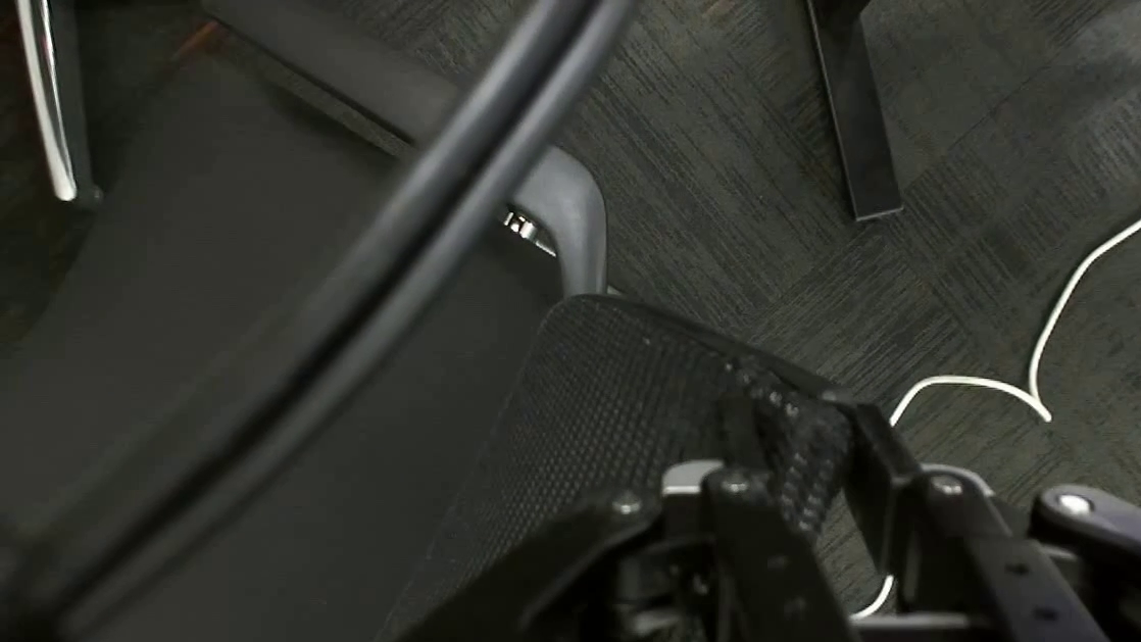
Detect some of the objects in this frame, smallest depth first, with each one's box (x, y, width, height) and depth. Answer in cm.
black metal leg: [16, 0, 84, 204], 93.4 cm
black metal leg: [806, 0, 96, 221], 105.7 cm

